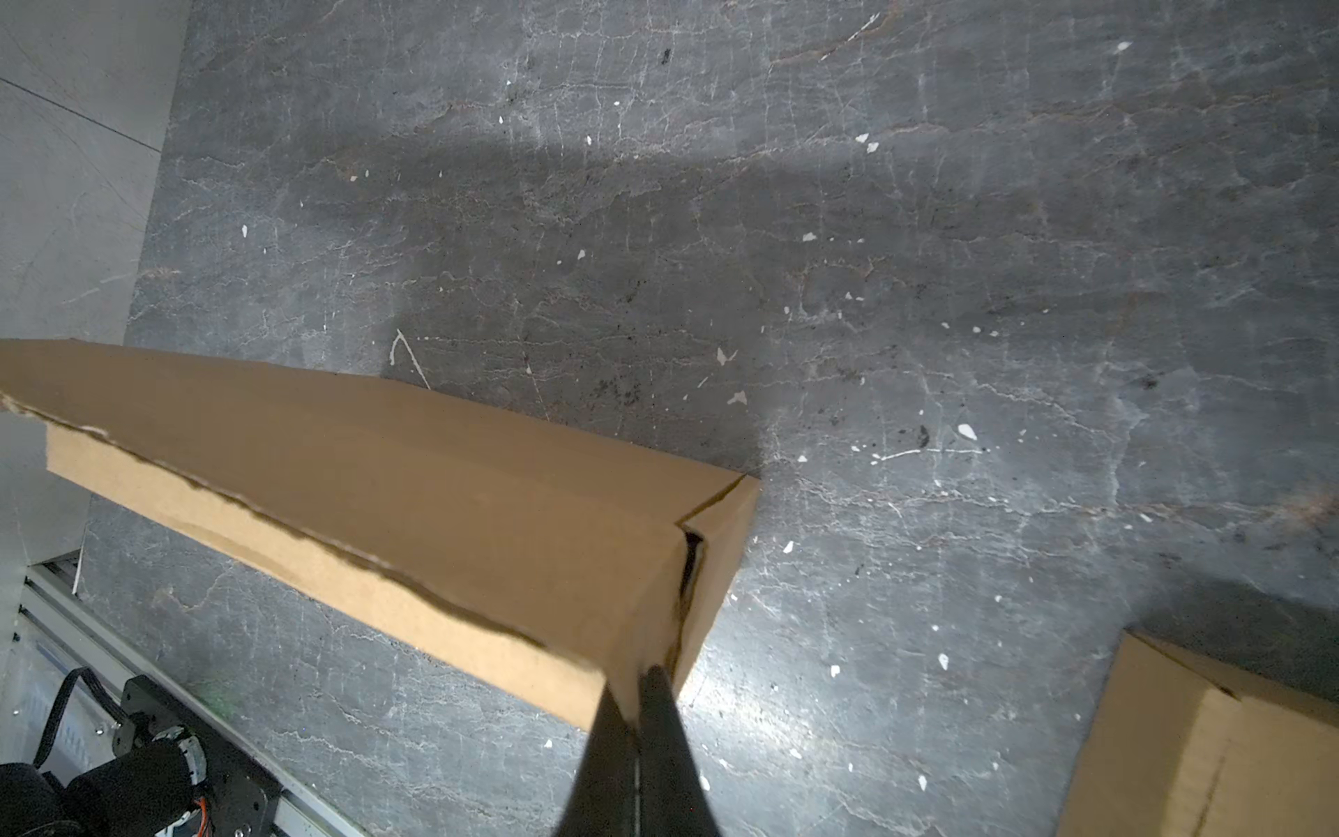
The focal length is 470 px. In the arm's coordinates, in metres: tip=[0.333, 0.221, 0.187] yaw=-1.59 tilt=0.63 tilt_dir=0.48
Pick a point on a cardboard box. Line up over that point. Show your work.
Cardboard box: at (1169, 754)
Going straight down, the gripper lands at: (672, 633)
Error right in the picture: about 0.156 m
Error up in the picture: about -0.057 m
Picture right, in the arm's axes = (cos(yaw), sin(yaw)) = (cos(-1.59), sin(-1.59)) = (-0.019, -1.000)
Picture up, in the arm's axes = (-sin(yaw), cos(yaw)) = (1.000, -0.019)
Move = error right * picture right + error up * picture up = 0.156 * (-0.019, -1.000) + (-0.057) * (1.000, -0.019) = (-0.060, -0.155) m
New position = tip + move = (0.333, 0.221) + (-0.060, -0.155) = (0.273, 0.066) m
Distance to move = sqrt((-0.060)^2 + (-0.155)^2) = 0.166 m
Lined up to begin with (within 0.02 m)? 0.166 >= 0.02, so no
